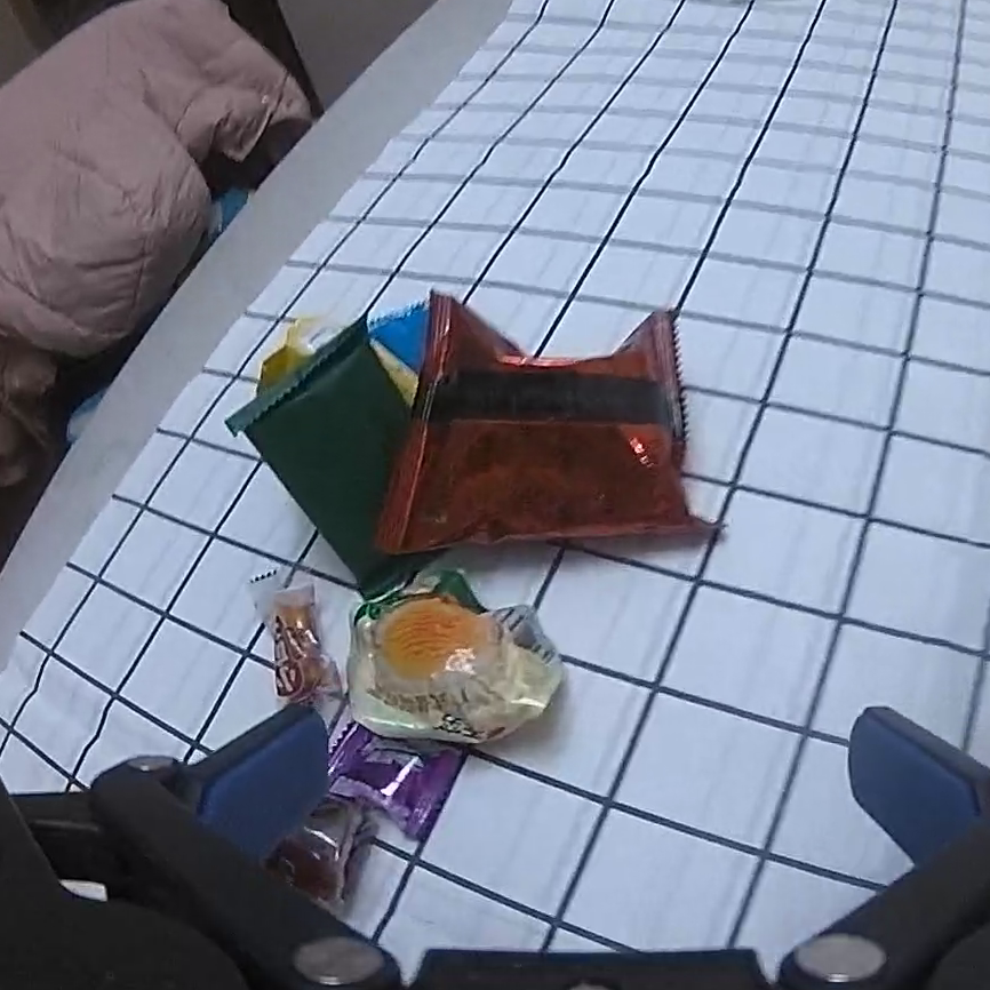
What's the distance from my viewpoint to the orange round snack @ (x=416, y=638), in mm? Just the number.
243
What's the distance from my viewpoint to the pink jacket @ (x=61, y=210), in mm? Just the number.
737
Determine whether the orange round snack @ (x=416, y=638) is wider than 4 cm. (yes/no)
no
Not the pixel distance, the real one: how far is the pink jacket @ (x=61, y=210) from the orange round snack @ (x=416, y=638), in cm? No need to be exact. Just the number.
80
